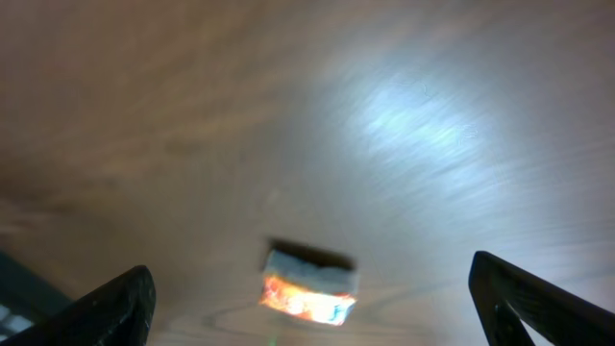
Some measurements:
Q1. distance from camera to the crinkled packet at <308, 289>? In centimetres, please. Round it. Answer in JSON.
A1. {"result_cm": 23}

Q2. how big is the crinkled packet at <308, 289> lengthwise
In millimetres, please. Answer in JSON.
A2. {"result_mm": 71}

